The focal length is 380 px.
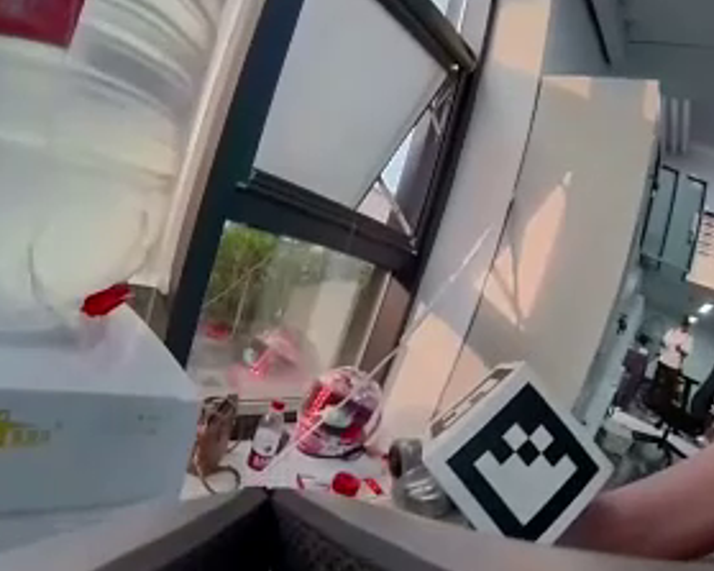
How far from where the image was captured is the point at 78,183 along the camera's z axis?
8.18 inches

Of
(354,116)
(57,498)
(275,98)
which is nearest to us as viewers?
(57,498)

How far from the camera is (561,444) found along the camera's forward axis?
155 millimetres

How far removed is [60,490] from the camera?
0.677 ft

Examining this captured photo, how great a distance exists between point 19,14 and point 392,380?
151.4 centimetres

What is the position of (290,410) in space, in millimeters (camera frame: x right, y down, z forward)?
(-214, 424, 1244)

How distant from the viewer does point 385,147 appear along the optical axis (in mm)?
1325

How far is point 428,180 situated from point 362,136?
0.374 m

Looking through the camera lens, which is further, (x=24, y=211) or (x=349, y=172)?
(x=349, y=172)

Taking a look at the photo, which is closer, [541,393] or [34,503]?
[541,393]

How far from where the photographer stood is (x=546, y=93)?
51.86 inches

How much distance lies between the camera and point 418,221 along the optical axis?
4.894 feet

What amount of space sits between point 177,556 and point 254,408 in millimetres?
1041

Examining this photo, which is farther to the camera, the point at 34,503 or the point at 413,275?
the point at 413,275

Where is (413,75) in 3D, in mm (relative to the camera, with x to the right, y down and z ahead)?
(223, -747, 1329)

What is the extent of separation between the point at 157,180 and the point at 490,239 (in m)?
1.276

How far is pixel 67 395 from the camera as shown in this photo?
7.95 inches

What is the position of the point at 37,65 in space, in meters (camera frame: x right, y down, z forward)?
(-0.186, -0.142, 0.167)

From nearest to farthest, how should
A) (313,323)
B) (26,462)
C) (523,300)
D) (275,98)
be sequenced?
(26,462), (275,98), (523,300), (313,323)

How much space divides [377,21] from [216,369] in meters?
1.265

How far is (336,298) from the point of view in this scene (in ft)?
5.052

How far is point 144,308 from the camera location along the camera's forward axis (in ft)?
2.715

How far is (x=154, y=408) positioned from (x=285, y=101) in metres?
0.914
